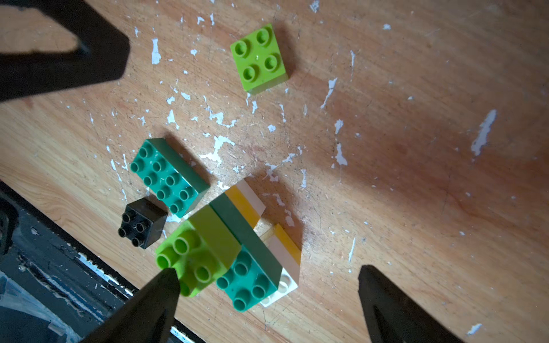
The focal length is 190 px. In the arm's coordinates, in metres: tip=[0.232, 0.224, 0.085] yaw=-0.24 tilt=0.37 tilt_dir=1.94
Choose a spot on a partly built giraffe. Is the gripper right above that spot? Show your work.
Partly built giraffe: at (246, 246)
Going straight down, the gripper lands at: (288, 216)
Offset right in the picture ≈ -0.018 m
Offset up in the picture ≈ 0.003 m
Picture right, in the arm's axes = (cos(yaw), sin(yaw)) = (cos(-0.24), sin(-0.24)) = (0.971, -0.238)
Picture up, in the arm's axes = (-sin(yaw), cos(yaw)) = (0.238, 0.971)
Move = offset right · picture right + offset up · picture up = -0.018 · (0.971, -0.238) + 0.003 · (0.238, 0.971) = (-0.017, 0.007) m
Target = tip + move = (0.232, 0.224) + (-0.017, 0.007) = (0.215, 0.231) m
Distance to move = √((-0.017)² + 0.007²) = 0.018 m
Lined up (within 0.02 m)? 0.018 < 0.02, so yes
